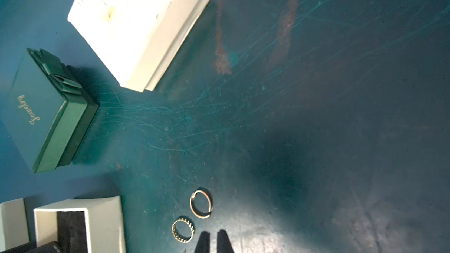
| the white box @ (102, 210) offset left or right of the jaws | Left: 0.100 meters |
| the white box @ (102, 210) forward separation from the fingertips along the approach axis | 0.057 meters |
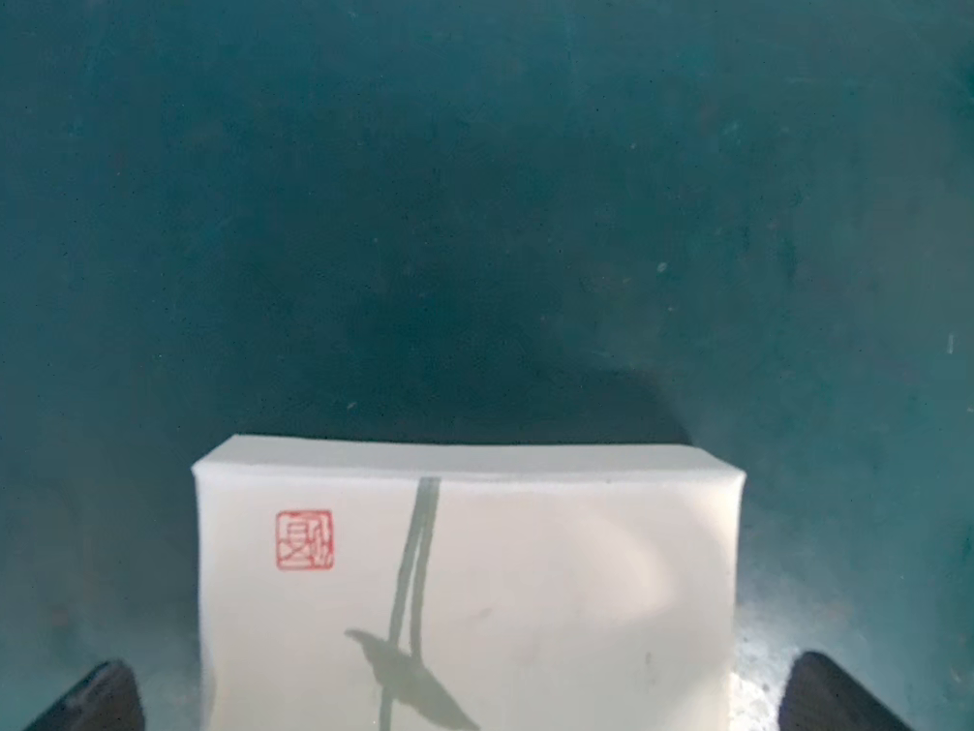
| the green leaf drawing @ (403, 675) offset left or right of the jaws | Left: 0.009 meters |
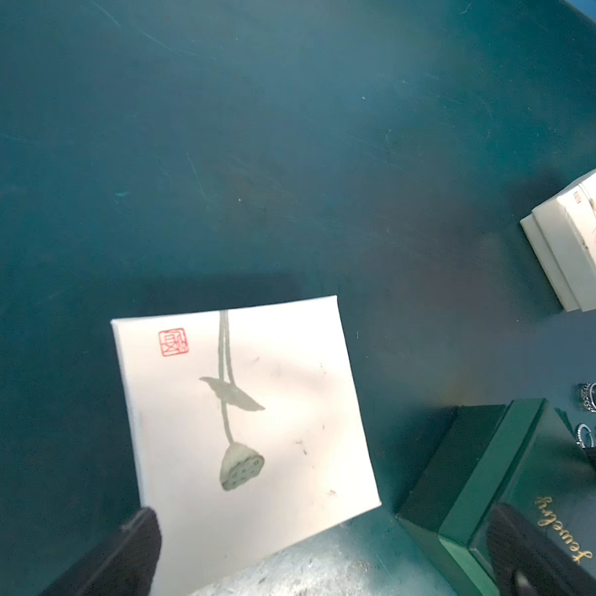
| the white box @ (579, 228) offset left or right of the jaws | Right: 0.187 meters |
